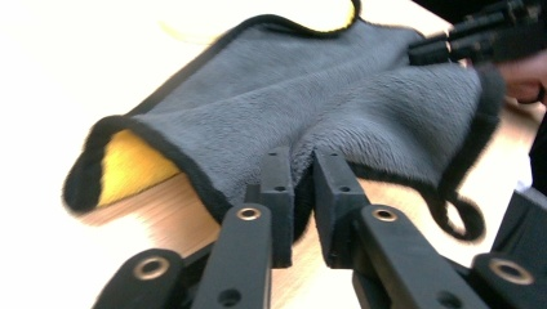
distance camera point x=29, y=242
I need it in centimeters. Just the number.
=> 12.9
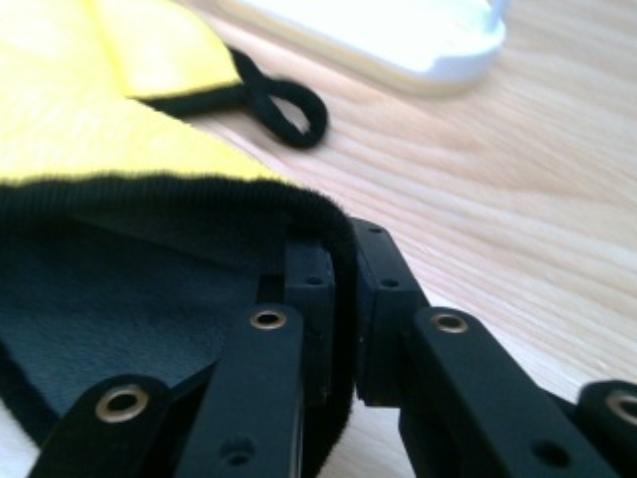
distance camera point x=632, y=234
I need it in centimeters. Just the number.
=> 18.0
